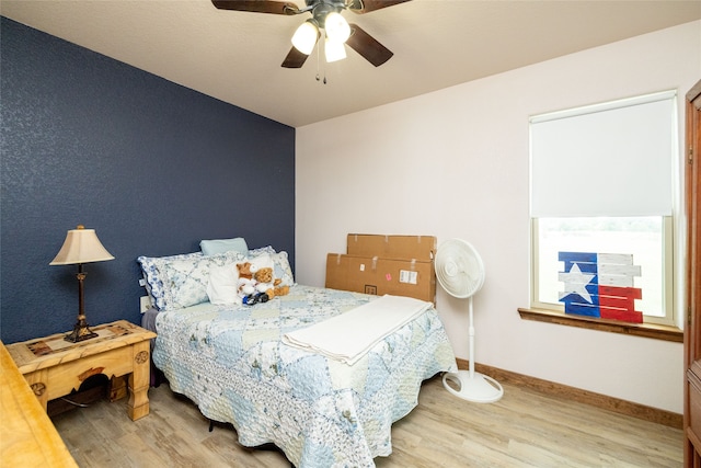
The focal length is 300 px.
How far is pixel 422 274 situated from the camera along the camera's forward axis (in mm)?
2693

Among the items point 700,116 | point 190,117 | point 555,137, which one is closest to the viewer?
point 700,116

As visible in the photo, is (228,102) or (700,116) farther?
(228,102)

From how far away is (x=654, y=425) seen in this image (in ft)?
6.35

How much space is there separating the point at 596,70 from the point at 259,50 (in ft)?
7.84

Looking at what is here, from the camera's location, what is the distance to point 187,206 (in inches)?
109

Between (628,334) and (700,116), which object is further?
(628,334)

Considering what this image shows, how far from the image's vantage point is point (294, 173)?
385 cm

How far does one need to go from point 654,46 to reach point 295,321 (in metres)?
2.96

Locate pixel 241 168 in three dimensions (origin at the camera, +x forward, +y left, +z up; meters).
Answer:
(3.21, 1.16, 0.70)

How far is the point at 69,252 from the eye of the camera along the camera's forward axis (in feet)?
5.96

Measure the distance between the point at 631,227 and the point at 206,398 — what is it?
3055mm

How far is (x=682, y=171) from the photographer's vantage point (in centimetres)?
189

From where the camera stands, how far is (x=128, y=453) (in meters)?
1.67

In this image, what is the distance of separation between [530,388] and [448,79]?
2603 mm

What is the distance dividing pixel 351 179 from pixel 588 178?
6.88ft

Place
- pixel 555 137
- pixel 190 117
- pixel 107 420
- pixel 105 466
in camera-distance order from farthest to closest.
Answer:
pixel 190 117
pixel 555 137
pixel 107 420
pixel 105 466

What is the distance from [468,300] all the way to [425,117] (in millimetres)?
1725

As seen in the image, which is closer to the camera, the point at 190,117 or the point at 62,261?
the point at 62,261

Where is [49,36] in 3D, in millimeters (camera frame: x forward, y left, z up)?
(1997, 1991, 1305)

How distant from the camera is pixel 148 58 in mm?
2260

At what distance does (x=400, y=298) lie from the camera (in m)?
2.56

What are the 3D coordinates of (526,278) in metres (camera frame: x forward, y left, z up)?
(2.39, -1.39, -0.36)
